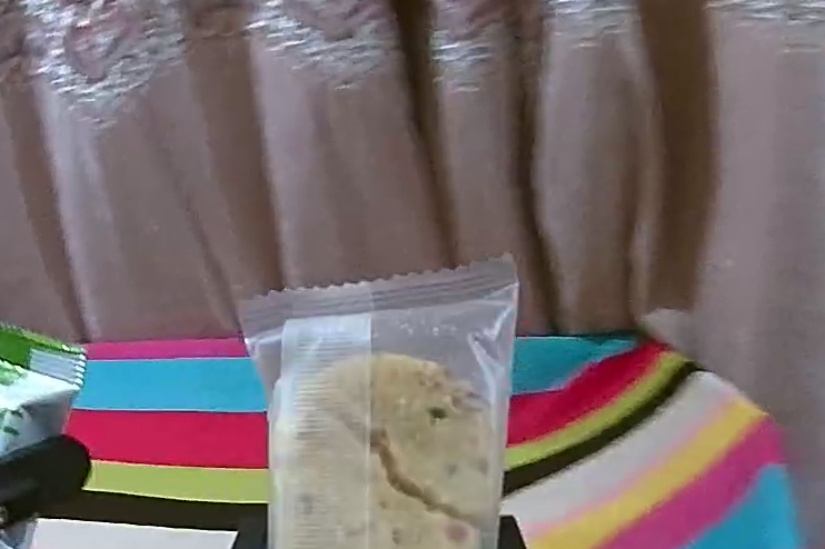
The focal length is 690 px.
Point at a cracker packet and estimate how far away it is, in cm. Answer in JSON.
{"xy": [385, 377], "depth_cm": 11.0}
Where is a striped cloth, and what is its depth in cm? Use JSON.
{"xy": [645, 477], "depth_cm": 49.9}
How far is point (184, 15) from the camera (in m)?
0.636
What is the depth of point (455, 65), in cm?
59.9
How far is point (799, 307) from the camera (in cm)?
53.5
